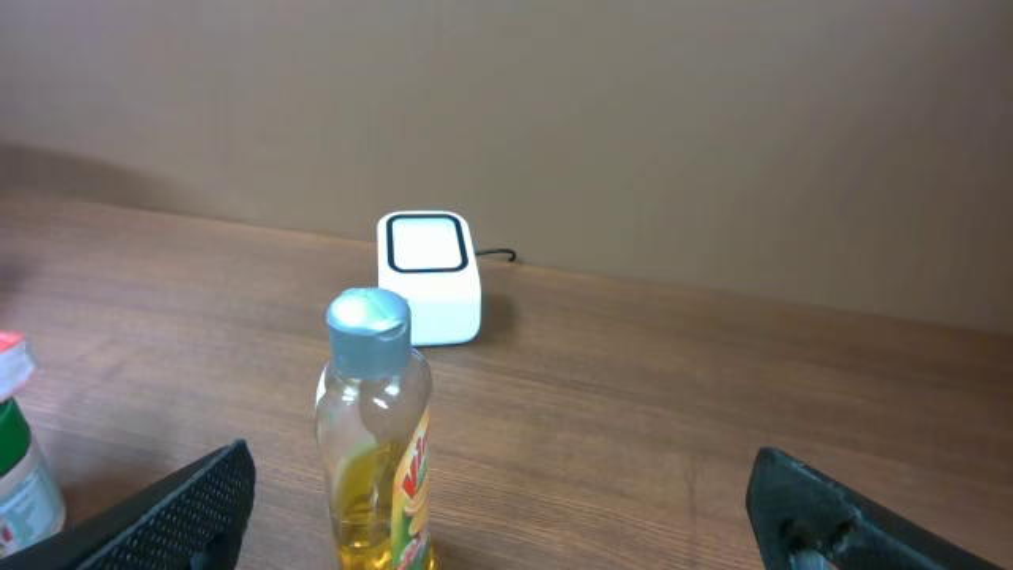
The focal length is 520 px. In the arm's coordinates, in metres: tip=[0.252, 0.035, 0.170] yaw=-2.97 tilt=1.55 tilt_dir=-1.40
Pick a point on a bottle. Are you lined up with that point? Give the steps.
Bottle: at (375, 461)
Going straight down, the gripper lands: below the image
Gap right in the image ~ -0.043 m
Gap up in the image ~ 0.079 m
Image right, in the arm's axes = (cos(yaw), sin(yaw)) = (cos(-2.97), sin(-2.97)) = (-0.985, -0.171)
Image up, in the arm's axes = (-sin(yaw), cos(yaw)) = (0.171, -0.985)
Move = gap right * image right + gap up * image up = -0.043 * (-0.985, -0.171) + 0.079 * (0.171, -0.985) = (0.056, -0.070) m
Target = tip + move = (0.252, 0.035) + (0.056, -0.070) = (0.308, -0.035) m
Distance to move = sqrt(0.056**2 + (-0.070)**2) = 0.090 m
Lined up (within 0.02 m)? 0.090 >= 0.02, so no
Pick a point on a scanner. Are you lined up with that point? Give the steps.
Scanner: at (428, 277)
Going straight down, the gripper lands: below the image
Gap right in the image ~ -0.057 m
Gap up in the image ~ 0.339 m
Image right, in the arm's axes = (cos(yaw), sin(yaw)) = (cos(-2.97), sin(-2.97)) = (-0.985, -0.171)
Image up, in the arm's axes = (-sin(yaw), cos(yaw)) = (0.171, -0.985)
Move = gap right * image right + gap up * image up = -0.057 * (-0.985, -0.171) + 0.339 * (0.171, -0.985) = (0.114, -0.324) m
Target = tip + move = (0.252, 0.035) + (0.114, -0.324) = (0.366, -0.289) m
Distance to move = sqrt(0.114**2 + (-0.324)**2) = 0.343 m
Lined up (within 0.02 m)? 0.343 >= 0.02, so no
